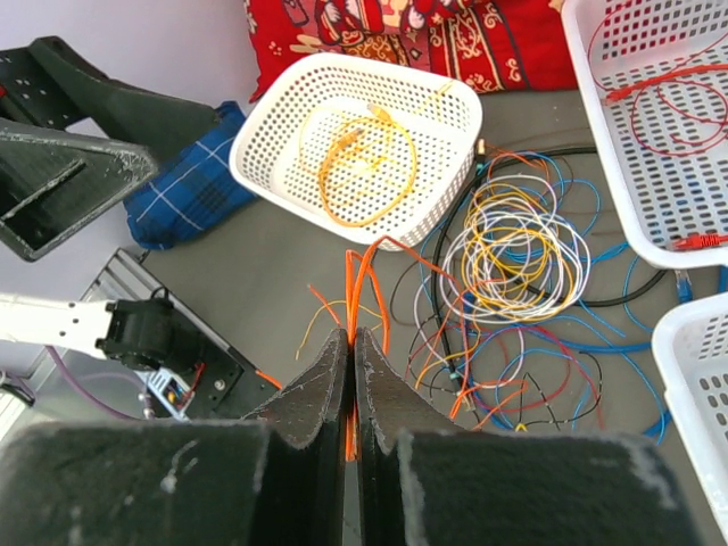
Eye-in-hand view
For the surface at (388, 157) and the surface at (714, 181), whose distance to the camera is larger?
The surface at (388, 157) is more distant.
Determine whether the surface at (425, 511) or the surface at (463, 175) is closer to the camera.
Looks like the surface at (425, 511).
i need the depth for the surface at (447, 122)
Roughly 0.616 meters from the viewpoint.
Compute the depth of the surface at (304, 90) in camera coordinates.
It's 0.717 meters away.
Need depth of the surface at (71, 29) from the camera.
That's 0.637 meters.
